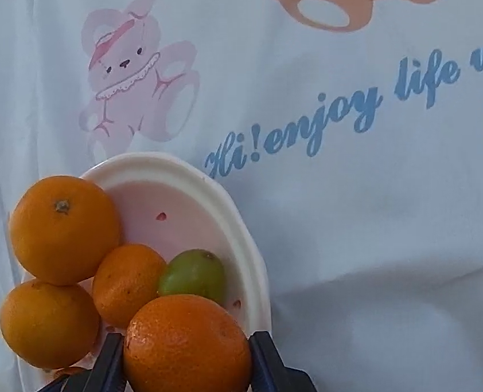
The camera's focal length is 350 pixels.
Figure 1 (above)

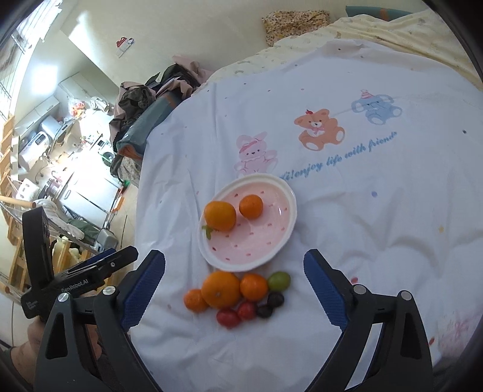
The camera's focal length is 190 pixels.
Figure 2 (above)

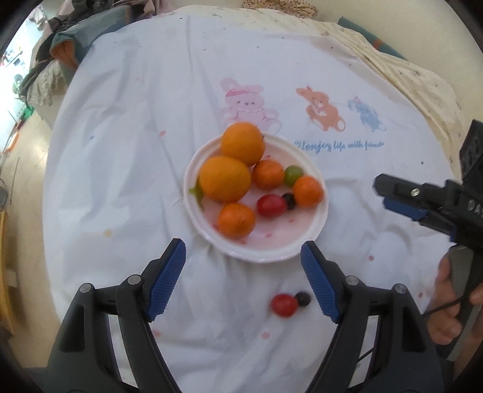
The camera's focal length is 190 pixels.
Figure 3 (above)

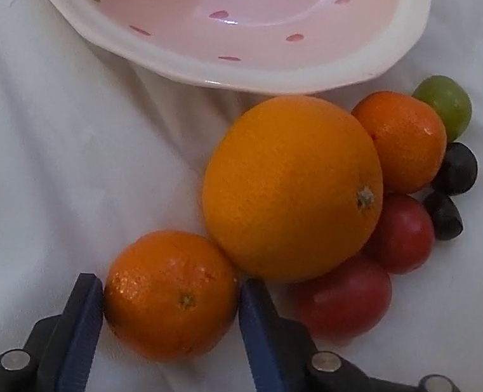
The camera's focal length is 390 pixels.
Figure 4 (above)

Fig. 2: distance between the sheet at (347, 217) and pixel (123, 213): 91.4 in.
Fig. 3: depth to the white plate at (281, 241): 9.0 in.
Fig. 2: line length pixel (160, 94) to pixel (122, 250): 38.3 in.
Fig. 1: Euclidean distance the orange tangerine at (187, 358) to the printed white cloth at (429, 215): 3.9 in.
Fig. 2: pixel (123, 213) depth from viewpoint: 77.9 in.
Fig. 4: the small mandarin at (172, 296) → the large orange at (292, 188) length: 1.8 in.
